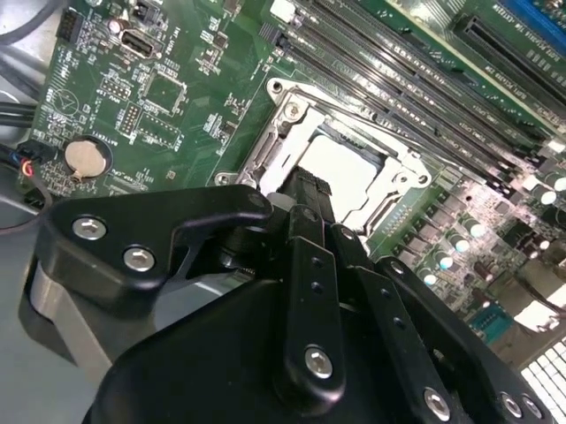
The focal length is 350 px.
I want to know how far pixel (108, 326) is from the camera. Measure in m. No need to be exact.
0.07
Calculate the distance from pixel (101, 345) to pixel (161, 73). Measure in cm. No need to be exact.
14
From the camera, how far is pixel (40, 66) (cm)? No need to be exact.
18
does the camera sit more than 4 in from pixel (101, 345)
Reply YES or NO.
NO
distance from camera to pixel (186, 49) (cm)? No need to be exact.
16
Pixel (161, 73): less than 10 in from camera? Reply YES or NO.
YES
